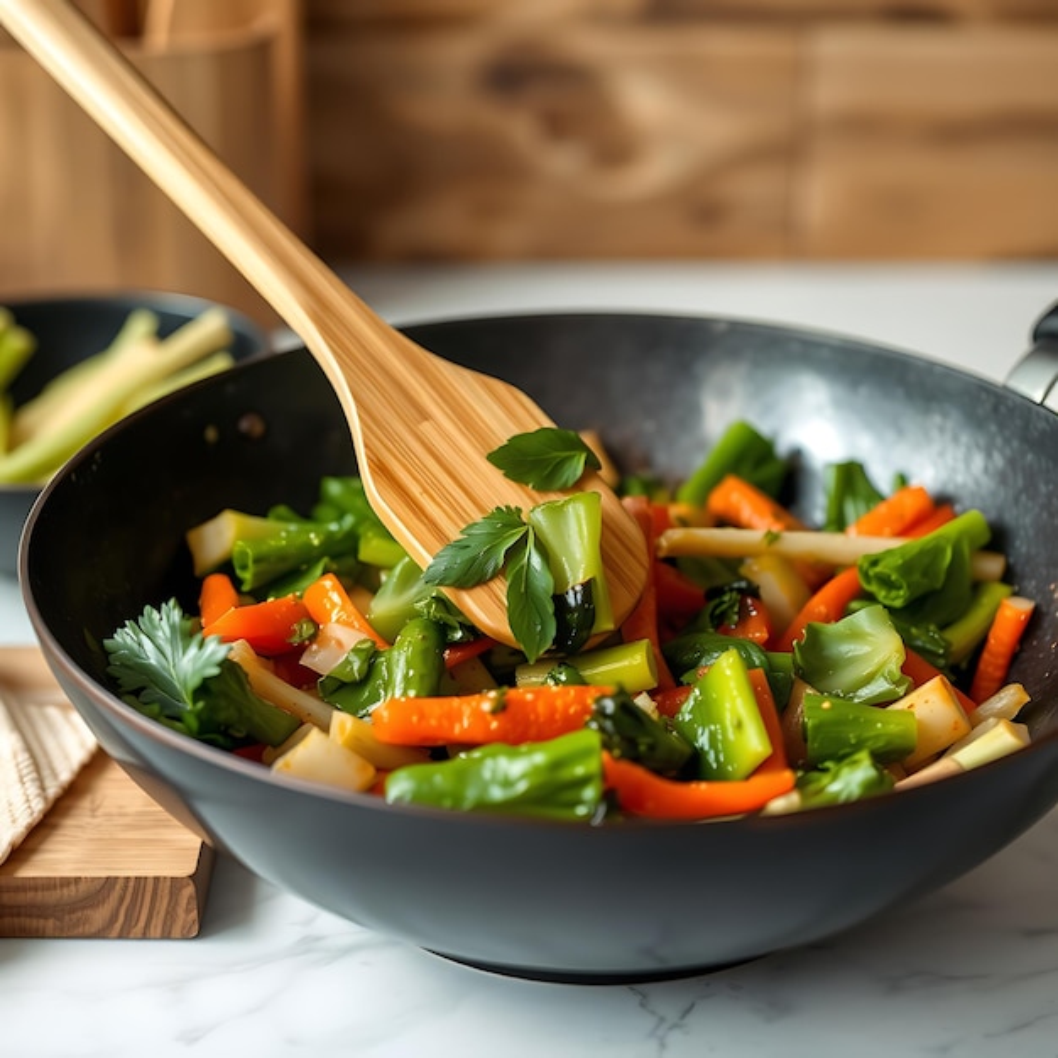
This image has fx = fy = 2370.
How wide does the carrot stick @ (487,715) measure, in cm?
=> 1.4
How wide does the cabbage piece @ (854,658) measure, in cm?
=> 2.8
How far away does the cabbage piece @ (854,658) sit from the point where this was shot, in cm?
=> 71.0
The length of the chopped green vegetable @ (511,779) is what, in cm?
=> 5.5
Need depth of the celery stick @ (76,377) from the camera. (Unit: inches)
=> 38.3
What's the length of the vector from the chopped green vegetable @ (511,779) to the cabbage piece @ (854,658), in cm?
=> 15.1
